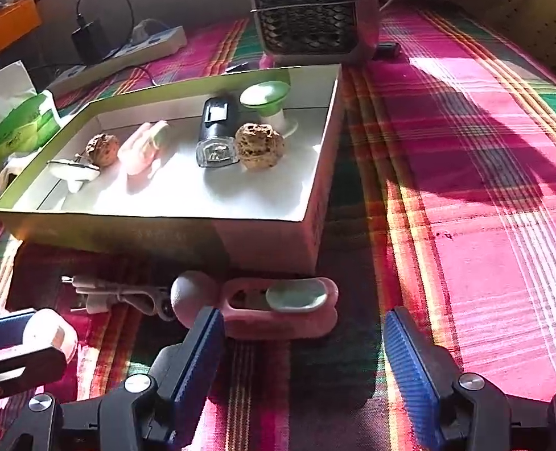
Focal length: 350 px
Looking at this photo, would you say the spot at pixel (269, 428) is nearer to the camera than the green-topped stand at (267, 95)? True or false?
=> true
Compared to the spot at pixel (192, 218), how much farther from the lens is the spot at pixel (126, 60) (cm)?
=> 30.7 cm more distance.
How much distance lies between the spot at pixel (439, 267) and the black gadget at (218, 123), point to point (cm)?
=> My estimate is 15.9 cm.
